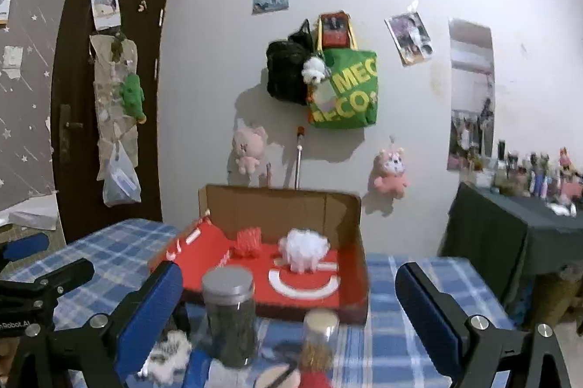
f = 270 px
### If the camera pans steadily, which direction, right or left, makes the cardboard box located at (203, 247) drop out of view soonest?
right

### In a camera coordinate system whose z axis points into the scene, would the metal lid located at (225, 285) sit at a lower z than the white tissue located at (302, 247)?
yes

### Suppose a depth-based mist overlay is applied to the picture. Which of the metal lid or the white tissue would be hidden less by the mist?
the metal lid

